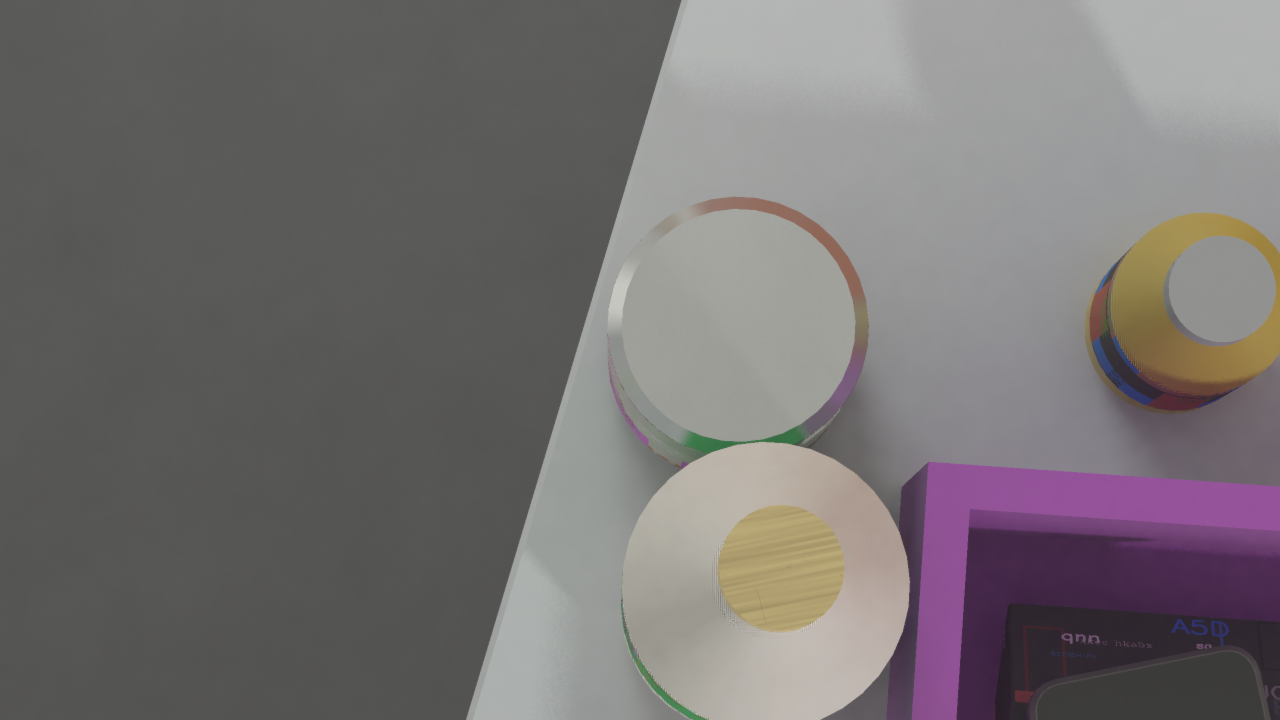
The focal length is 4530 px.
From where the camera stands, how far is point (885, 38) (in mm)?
1396

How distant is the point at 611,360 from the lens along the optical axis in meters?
1.286

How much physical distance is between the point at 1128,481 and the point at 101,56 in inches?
34.06

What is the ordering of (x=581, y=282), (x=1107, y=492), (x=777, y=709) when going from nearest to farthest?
(x=777, y=709)
(x=1107, y=492)
(x=581, y=282)

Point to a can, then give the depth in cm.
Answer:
[734, 330], 127.7 cm

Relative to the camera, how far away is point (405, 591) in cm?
200.4

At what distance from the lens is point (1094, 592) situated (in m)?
1.378

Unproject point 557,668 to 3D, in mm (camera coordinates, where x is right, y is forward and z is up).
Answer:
(-25, 1378, -94)

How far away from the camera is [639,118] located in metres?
2.023

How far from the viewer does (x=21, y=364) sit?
2012 mm

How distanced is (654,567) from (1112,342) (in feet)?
0.689

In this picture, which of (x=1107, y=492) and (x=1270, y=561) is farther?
(x=1270, y=561)

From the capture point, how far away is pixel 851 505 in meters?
1.177

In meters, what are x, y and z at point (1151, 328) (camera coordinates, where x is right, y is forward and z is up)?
(0.146, 1.291, 0.009)

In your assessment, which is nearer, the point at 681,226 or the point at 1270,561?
the point at 681,226

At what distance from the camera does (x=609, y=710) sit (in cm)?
137.7

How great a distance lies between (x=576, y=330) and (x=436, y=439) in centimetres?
7.9

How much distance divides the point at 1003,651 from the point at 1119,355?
0.099m
